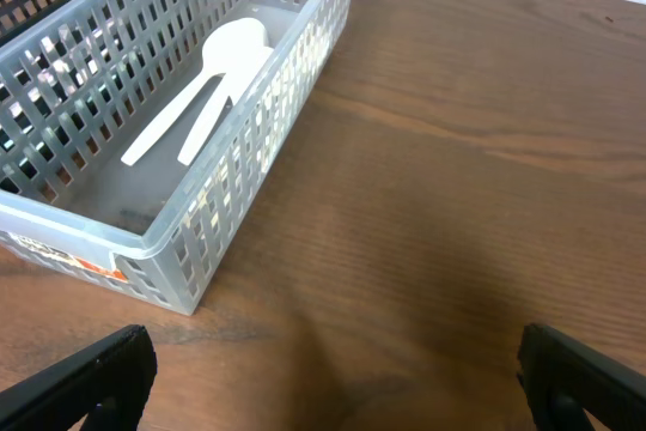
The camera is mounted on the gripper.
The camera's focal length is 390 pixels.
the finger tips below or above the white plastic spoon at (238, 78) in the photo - Below.
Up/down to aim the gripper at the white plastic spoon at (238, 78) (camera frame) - Up.
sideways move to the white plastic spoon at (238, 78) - 2.9 inches left.
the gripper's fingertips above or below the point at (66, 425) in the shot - Above.
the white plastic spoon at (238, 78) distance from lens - 12.1 inches.
